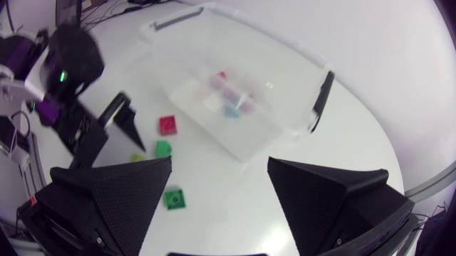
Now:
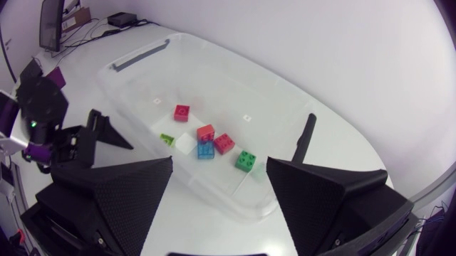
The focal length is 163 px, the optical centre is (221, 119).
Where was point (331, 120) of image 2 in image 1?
[346, 100]
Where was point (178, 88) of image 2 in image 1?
[207, 54]
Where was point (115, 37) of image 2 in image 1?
[137, 13]
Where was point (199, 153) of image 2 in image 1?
[227, 111]
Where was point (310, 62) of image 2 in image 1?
[327, 42]
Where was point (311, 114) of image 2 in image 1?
[329, 72]
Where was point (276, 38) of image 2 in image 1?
[295, 18]
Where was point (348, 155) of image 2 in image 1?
[361, 131]
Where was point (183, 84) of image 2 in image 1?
[213, 49]
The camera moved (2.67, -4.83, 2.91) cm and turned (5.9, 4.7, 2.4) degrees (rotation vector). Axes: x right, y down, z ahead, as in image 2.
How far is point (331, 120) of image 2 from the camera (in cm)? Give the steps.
Same point in image 1: (346, 100)
Lens distortion: too large to triangulate
Estimated depth ≈ 45.7 cm
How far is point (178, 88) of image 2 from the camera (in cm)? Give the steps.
Same point in image 1: (207, 54)
Lens distortion: too large to triangulate
Estimated depth ≈ 35.5 cm
